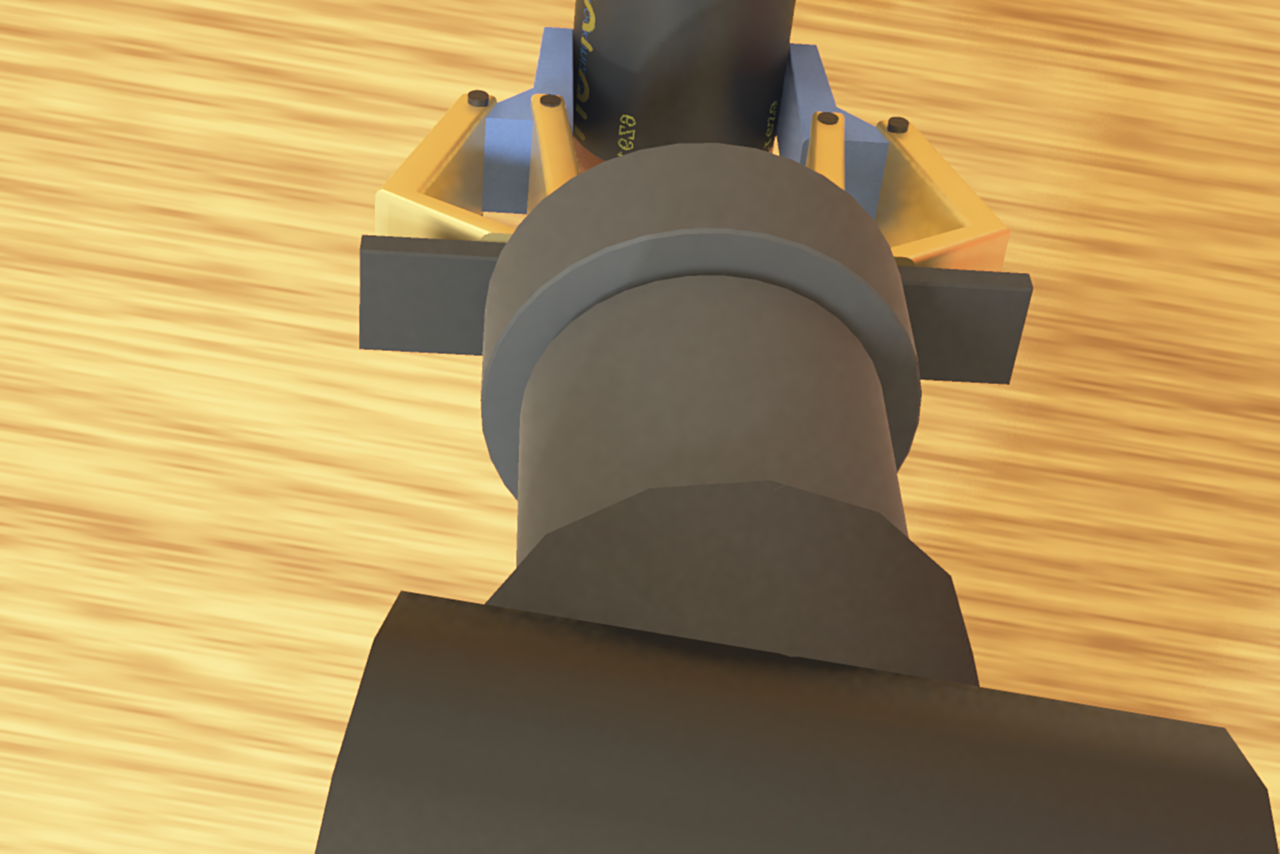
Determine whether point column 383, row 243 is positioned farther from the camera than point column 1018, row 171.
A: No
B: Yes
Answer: A: No
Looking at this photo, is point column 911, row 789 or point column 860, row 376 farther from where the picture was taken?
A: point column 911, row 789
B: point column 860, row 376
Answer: B: point column 860, row 376
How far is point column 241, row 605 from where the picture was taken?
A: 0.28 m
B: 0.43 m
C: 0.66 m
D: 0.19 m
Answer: C: 0.66 m
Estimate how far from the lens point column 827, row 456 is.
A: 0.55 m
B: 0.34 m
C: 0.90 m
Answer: B: 0.34 m
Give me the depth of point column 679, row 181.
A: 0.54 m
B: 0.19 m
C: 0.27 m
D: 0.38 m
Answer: D: 0.38 m
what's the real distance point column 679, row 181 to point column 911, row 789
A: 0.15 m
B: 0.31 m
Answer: A: 0.15 m
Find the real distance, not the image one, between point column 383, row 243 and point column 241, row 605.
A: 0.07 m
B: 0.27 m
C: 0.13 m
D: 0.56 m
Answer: B: 0.27 m
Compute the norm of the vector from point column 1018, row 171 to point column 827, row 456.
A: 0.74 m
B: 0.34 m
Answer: B: 0.34 m
